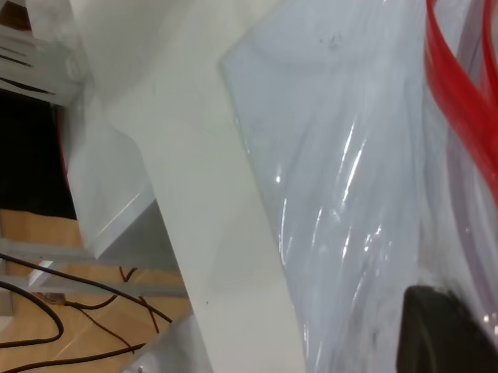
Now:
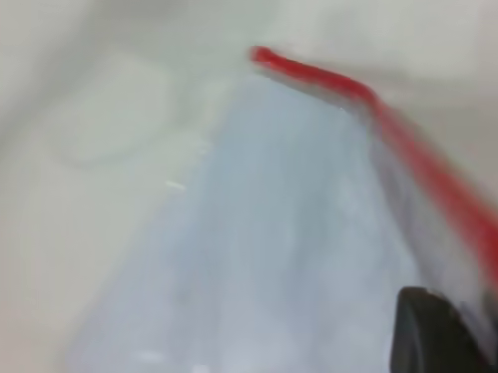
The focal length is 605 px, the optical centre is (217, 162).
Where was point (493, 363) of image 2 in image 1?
on the gripper
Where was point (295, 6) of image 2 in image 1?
out of view
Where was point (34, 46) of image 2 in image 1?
out of view
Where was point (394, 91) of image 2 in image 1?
out of view
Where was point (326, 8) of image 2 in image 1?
out of view
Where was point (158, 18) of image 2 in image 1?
out of view
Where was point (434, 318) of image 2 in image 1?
on the gripper
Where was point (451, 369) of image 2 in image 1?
on the gripper
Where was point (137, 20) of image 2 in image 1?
out of view
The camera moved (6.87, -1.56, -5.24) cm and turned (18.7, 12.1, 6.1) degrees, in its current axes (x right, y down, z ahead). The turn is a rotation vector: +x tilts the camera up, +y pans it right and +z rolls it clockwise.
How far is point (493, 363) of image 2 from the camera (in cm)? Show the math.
Match in image 1: it moves with the camera, so can't triangulate
Depth ≈ 11.6 cm
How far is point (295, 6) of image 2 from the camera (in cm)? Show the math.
Match in image 1: out of view, so can't triangulate
Depth ≈ 36.7 cm
